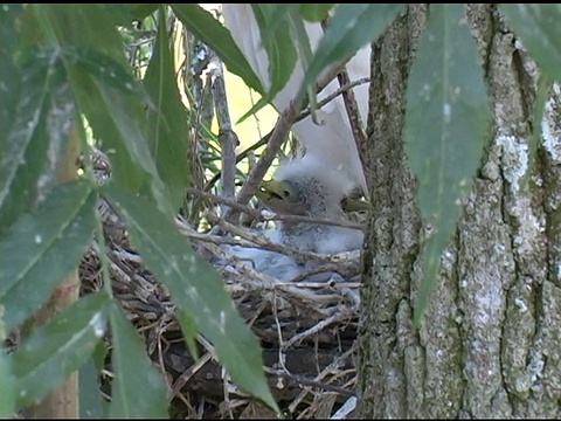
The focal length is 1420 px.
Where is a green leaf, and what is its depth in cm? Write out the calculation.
Position in the image: (194, 291)
Edge pixels: (112, 186), (276, 408)
Apparent size = √((276 − 112)² + (408 − 186)²) = 276 px
True size ≈ 11.6 cm
Depth = focal length × true size ÷ apparent size = 1420 × 11.6 ÷ 276 = 59.7 cm
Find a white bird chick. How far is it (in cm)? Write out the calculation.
Position in the image: (312, 202)
Edge pixels: (282, 164), (344, 250)
Apparent size = √((344 − 282)² + (250 − 164)²) = 106 px
True size ≈ 9.3 cm
Depth = focal length × true size ÷ apparent size = 1420 × 9.3 ÷ 106 = 124.6 cm
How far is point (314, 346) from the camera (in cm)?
102.1
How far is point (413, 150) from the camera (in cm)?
58.8
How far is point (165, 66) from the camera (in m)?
0.769
